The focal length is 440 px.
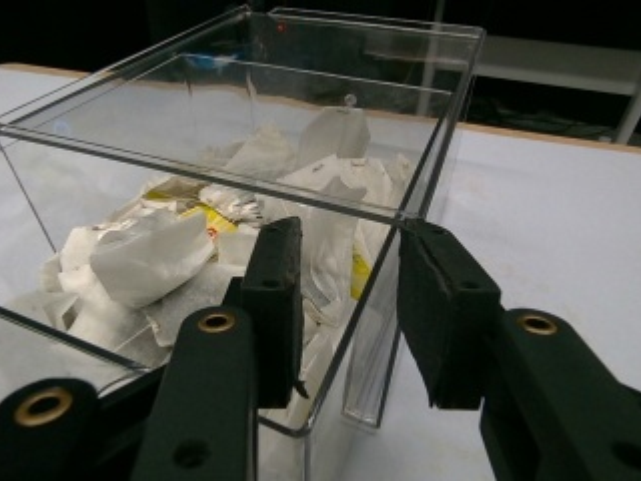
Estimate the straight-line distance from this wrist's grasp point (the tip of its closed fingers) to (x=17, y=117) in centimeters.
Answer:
13.7

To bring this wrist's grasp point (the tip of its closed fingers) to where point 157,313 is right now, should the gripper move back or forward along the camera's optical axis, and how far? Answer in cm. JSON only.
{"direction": "forward", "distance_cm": 2.6}

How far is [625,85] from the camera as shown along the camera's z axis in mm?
1536

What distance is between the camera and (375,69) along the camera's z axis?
10.82 inches

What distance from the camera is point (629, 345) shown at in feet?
0.714

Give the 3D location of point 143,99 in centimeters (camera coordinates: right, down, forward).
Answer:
(-8.7, -6.9, 21.1)

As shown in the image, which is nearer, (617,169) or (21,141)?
(21,141)

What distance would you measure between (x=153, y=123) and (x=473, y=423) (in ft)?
0.674

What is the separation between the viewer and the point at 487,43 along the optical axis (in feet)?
5.278

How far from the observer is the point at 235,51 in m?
0.274

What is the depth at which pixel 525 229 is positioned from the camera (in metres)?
0.287

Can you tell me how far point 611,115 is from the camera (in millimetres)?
1702

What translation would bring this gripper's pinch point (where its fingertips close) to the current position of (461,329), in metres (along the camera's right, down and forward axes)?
(0.015, 0.008, -0.042)

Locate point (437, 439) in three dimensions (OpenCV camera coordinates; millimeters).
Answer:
(49, 83, 181)

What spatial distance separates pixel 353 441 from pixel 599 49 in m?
1.799

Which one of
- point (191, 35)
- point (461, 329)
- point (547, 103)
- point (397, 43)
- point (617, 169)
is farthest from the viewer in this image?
point (547, 103)

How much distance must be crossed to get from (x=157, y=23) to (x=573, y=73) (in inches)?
56.72

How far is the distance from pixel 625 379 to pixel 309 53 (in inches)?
9.94

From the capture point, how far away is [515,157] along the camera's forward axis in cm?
35.9

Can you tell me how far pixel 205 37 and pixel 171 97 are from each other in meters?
0.047

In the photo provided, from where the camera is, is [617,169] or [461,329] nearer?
[461,329]

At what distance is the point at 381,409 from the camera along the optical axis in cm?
18.3

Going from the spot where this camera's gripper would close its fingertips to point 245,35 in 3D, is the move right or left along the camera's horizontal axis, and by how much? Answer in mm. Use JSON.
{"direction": "left", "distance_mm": 56}

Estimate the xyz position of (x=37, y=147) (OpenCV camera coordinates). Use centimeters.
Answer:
(-10.6, -3.5, 16.1)

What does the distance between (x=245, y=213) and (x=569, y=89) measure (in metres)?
1.941

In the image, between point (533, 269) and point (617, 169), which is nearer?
point (533, 269)

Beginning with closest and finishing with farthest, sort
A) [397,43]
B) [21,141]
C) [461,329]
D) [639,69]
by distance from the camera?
[461,329] → [21,141] → [397,43] → [639,69]
